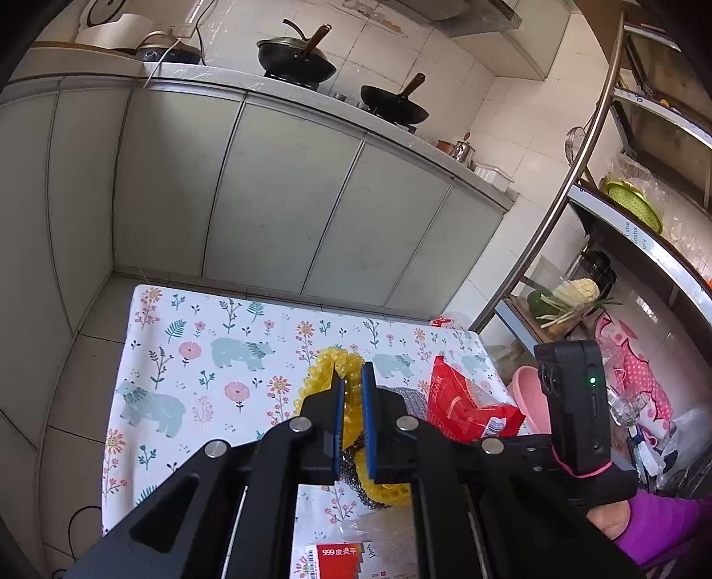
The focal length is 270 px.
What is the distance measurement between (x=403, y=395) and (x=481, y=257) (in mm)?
1141

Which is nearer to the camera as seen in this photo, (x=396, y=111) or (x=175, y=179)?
(x=175, y=179)

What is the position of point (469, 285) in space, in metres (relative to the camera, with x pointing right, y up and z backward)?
(0.570, 0.086, -1.274)

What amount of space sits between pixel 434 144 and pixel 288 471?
1.642 meters

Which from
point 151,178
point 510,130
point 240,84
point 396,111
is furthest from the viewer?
point 510,130

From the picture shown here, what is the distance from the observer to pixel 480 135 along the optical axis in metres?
1.236

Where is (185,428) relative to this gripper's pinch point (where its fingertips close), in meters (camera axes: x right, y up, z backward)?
(-0.129, -0.062, -0.036)

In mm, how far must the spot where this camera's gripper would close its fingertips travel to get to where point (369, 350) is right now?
206

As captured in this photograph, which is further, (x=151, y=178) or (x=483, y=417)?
(x=151, y=178)

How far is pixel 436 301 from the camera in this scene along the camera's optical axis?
134.7 cm

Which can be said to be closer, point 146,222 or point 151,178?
point 151,178

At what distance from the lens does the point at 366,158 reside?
79.8cm

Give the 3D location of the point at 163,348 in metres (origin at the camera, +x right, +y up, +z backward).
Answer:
(-0.176, -0.042, -0.208)

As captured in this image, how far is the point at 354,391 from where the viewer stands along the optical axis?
0.429ft

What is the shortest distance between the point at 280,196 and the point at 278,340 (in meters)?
0.658

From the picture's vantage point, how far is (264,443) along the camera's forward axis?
0.228 feet

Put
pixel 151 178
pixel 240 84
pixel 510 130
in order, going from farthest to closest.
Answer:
pixel 510 130
pixel 151 178
pixel 240 84

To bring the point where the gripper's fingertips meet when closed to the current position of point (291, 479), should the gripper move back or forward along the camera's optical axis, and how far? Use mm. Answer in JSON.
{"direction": "back", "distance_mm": 71}

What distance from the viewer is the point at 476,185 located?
958mm

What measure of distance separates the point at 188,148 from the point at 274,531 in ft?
2.906

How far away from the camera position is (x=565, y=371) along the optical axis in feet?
0.357

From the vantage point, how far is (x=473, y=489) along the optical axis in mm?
61

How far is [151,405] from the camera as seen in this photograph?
16.3 centimetres

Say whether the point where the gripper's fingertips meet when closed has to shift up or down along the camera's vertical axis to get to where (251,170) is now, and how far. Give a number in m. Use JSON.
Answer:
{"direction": "up", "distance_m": 0.433}

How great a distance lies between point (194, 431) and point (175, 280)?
2.928ft

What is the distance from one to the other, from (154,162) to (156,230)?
0.233 meters

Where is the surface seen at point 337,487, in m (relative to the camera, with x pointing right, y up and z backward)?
(-0.013, -0.147, -0.183)
